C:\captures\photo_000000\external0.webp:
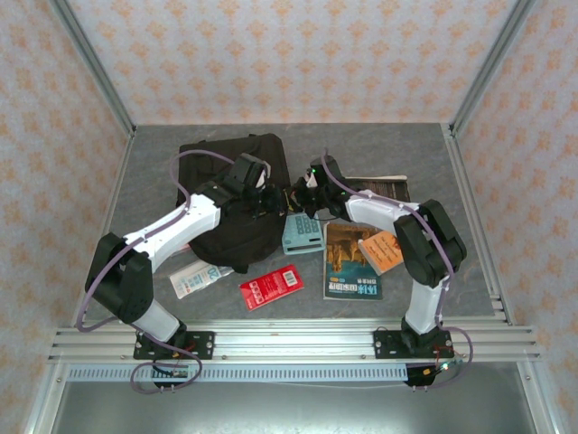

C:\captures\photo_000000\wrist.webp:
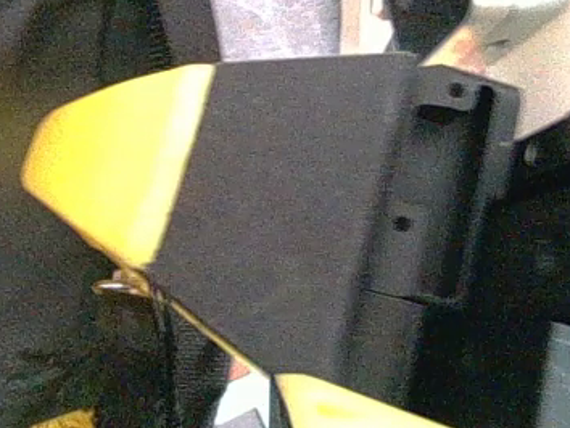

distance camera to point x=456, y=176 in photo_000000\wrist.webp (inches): 5
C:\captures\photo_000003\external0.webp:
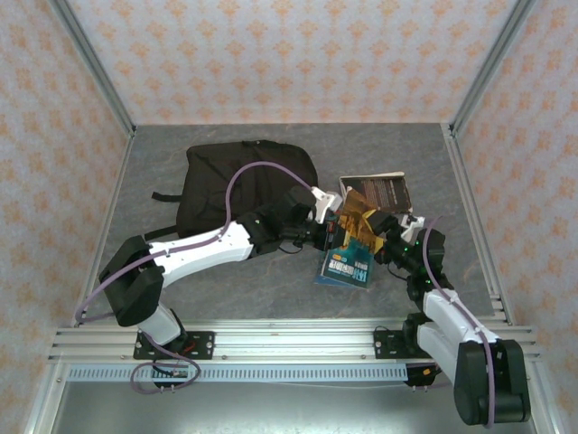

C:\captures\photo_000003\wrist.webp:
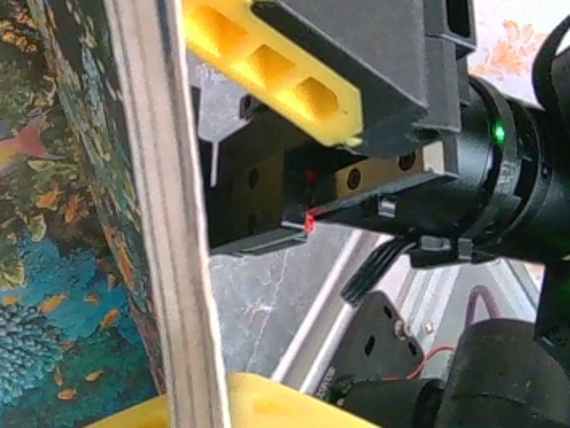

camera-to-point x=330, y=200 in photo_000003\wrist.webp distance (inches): 7
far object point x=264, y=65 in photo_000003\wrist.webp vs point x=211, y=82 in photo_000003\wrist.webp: point x=211, y=82 in photo_000003\wrist.webp
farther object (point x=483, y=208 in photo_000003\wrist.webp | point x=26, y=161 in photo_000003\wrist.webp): point x=26, y=161 in photo_000003\wrist.webp
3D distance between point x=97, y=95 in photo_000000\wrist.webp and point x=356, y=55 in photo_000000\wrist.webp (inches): 2
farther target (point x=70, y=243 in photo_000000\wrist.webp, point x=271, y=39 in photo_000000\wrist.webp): point x=271, y=39 in photo_000000\wrist.webp
